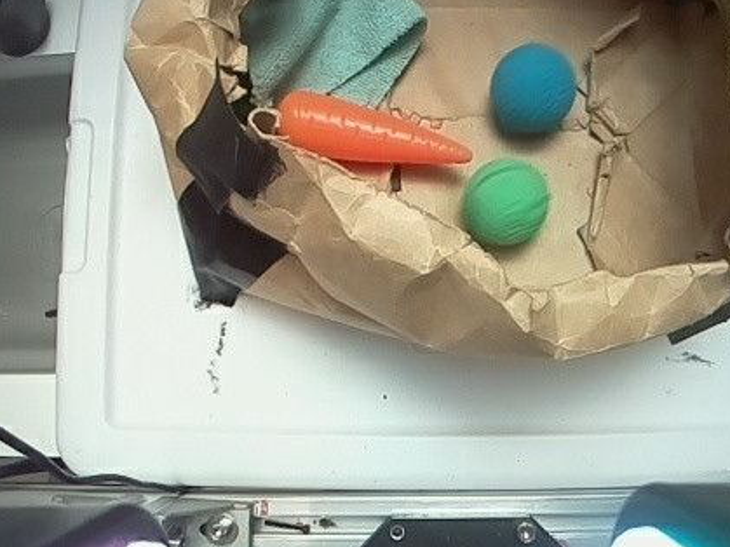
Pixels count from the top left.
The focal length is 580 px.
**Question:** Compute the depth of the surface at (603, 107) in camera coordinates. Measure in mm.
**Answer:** ~308 mm

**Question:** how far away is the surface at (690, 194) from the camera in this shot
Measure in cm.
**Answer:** ~29.2 cm

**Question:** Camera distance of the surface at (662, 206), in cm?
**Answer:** ~29.5 cm

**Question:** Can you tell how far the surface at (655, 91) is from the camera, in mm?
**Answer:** ~306 mm

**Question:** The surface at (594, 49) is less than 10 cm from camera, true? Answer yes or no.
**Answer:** no

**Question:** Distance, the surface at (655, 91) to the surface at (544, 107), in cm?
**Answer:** ~6.8 cm

